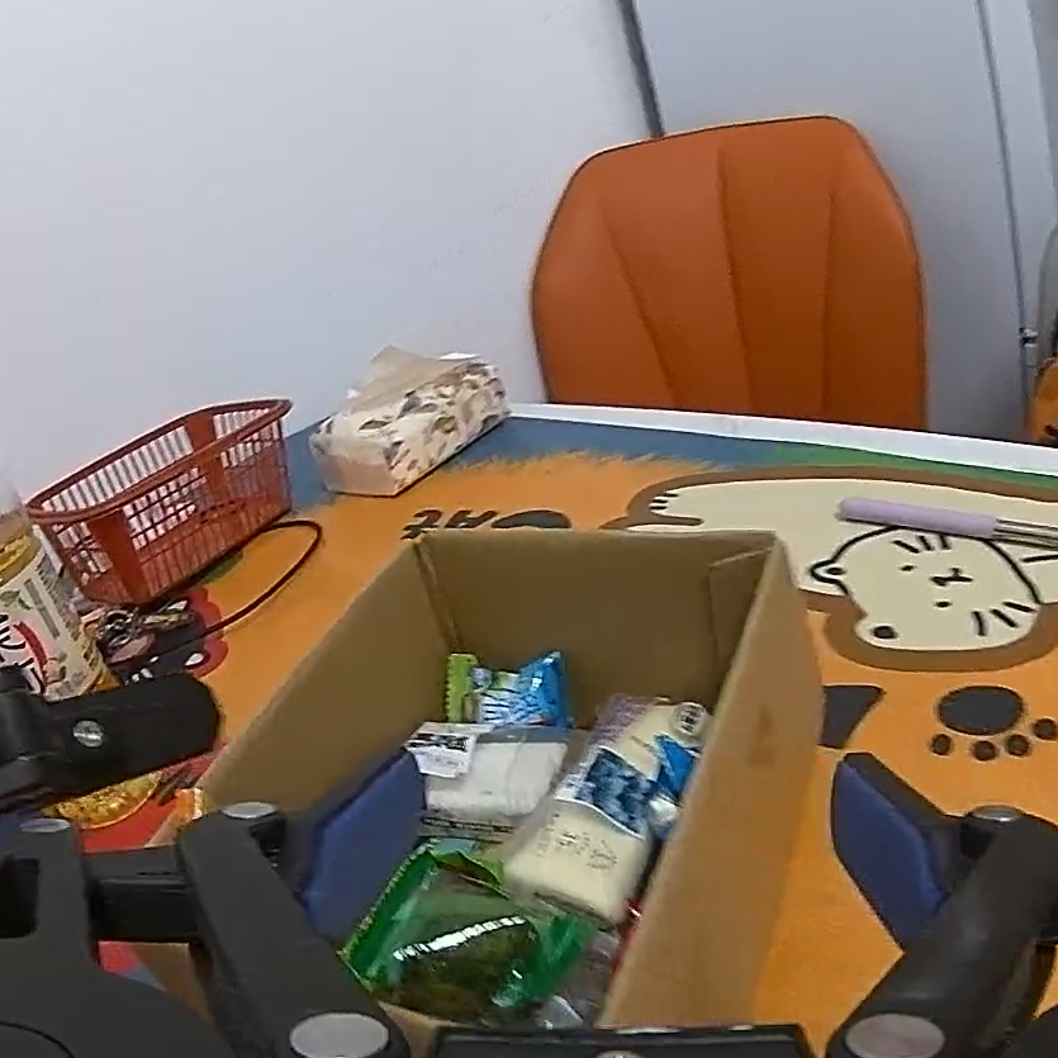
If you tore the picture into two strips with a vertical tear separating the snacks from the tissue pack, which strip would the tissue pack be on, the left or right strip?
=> left
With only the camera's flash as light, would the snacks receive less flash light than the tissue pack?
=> no
